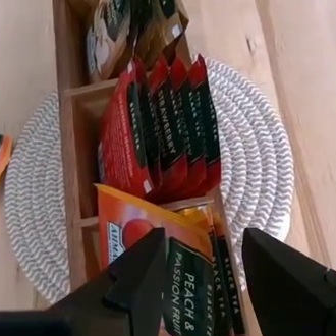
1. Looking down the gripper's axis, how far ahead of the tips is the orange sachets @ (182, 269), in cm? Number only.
1.6
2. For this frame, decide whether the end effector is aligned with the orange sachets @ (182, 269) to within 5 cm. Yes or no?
yes
